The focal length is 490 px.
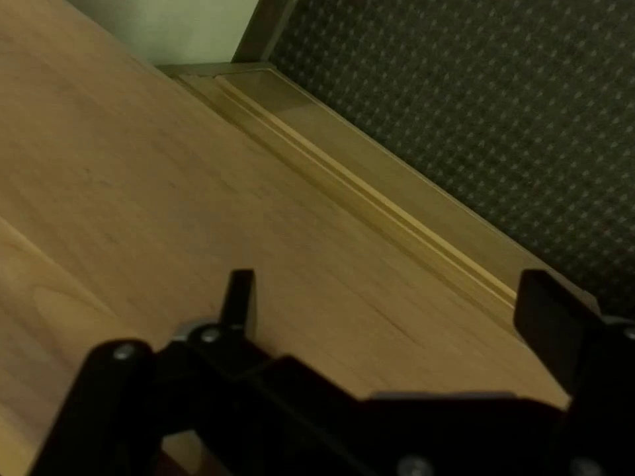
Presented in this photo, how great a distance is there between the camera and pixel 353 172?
26.62 inches

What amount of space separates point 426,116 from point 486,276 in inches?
11.72

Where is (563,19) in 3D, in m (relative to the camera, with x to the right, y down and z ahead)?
(0.340, -0.303, 0.690)

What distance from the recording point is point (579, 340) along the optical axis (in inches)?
5.15

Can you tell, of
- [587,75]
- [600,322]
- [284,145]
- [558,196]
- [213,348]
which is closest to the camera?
[213,348]

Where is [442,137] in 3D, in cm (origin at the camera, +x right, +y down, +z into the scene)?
(20.4, -16.4, 80.6)

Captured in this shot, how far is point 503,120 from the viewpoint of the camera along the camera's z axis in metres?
0.76

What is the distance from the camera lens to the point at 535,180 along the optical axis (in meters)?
0.78

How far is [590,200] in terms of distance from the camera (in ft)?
2.50

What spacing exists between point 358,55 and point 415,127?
0.496 ft

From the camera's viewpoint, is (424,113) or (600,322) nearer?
(600,322)

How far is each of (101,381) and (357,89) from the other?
789mm

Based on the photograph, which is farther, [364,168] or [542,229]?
[542,229]

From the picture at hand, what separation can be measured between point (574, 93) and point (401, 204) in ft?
0.99

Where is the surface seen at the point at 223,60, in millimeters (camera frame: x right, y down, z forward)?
(-146, -274, 744)

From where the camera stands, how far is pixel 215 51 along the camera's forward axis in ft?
2.33

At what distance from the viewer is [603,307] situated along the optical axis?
0.81 meters

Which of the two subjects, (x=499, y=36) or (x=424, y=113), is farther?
(x=424, y=113)

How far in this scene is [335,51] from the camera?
0.81 m

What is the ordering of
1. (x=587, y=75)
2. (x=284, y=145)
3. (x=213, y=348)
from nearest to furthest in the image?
(x=213, y=348), (x=284, y=145), (x=587, y=75)

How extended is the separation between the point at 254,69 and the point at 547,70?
0.44m

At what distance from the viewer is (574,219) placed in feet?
2.56
